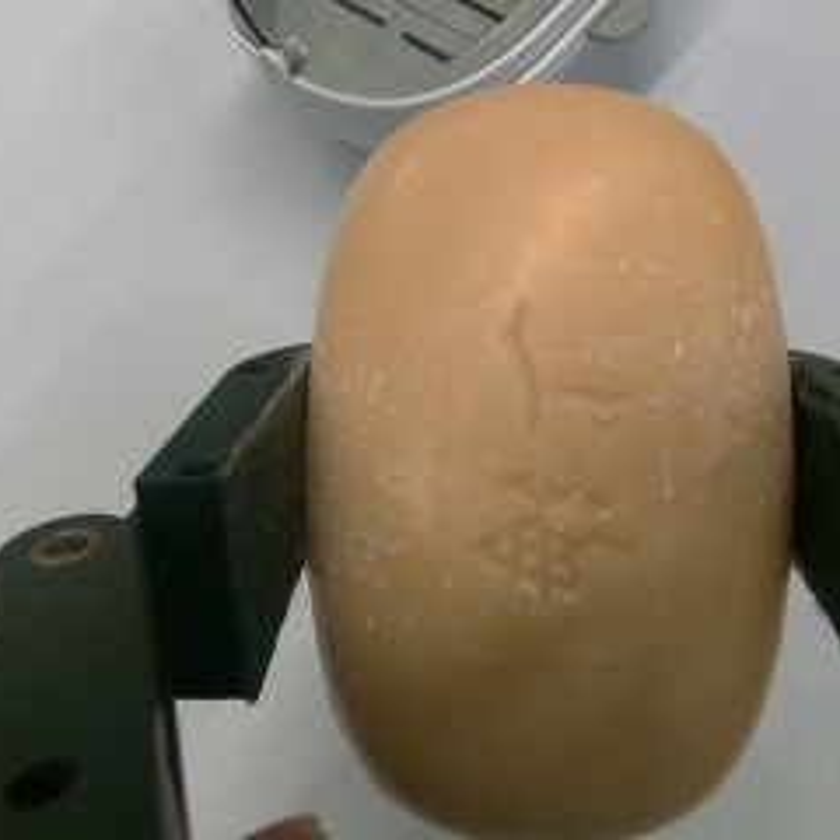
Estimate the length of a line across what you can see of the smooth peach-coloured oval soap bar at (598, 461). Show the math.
True span ≈ 5.6 cm
Edges: (309, 461), (789, 461)
Span in the image = 789 − 309 = 480 px
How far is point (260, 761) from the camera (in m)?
0.19
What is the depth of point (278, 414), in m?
0.09
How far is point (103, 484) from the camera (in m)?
0.20
